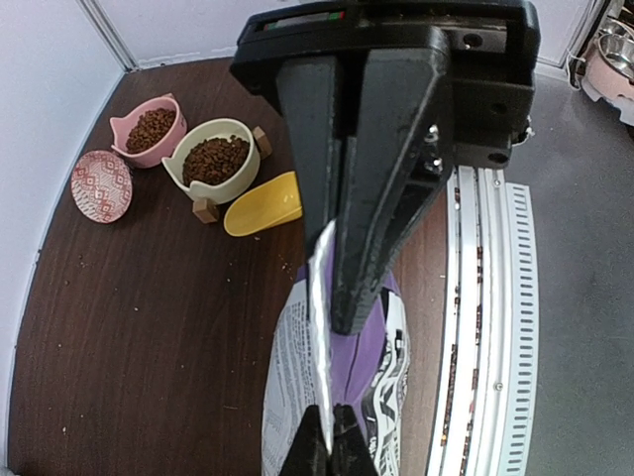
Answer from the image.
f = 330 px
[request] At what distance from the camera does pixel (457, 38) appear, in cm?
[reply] 7.8 cm.
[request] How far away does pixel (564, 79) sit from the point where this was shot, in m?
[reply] 0.496 m.
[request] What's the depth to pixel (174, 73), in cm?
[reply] 59.5 cm.
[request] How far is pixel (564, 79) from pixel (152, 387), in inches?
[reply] 35.2 in.
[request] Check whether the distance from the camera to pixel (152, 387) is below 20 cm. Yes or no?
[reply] No.
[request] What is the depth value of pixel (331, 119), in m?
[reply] 0.086 m.
